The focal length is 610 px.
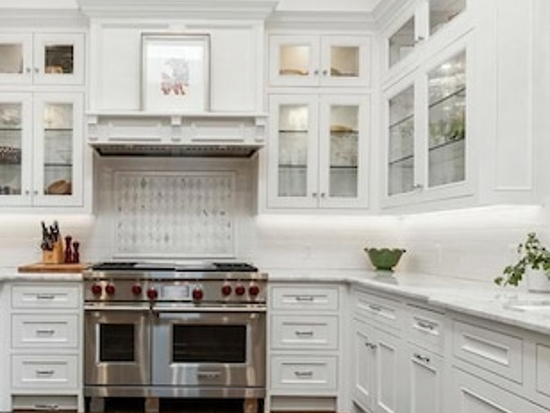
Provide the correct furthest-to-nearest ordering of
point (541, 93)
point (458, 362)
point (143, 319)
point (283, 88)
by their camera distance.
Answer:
point (283, 88), point (143, 319), point (541, 93), point (458, 362)

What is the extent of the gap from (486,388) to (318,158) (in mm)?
2493

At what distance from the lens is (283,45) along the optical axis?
4542 millimetres

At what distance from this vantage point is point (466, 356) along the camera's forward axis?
2.46 m

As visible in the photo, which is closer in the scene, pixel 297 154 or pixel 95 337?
pixel 95 337

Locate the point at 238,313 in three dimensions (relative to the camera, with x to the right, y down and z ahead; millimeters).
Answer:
(-245, 700, 3931)

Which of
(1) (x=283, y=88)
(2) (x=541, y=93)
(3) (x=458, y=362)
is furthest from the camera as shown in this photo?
(1) (x=283, y=88)

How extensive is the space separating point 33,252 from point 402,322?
277 centimetres

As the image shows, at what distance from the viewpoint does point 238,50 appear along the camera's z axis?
429 cm

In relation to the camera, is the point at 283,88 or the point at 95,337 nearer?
the point at 95,337

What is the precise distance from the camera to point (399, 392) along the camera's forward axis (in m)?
3.22

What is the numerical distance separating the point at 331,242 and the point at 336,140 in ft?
2.57

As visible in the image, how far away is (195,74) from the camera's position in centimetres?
417

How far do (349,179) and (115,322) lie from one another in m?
1.99

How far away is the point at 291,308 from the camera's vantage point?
4.02m

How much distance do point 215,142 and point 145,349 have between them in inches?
57.4

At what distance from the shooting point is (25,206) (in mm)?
4135

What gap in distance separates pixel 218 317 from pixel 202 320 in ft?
0.35

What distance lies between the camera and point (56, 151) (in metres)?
4.24

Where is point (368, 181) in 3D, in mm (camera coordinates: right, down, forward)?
(654, -172, 4599)

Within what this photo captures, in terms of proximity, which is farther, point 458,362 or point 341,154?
point 341,154

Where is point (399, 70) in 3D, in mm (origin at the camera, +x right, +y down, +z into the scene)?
(785, -881, 4246)

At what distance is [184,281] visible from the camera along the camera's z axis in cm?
388
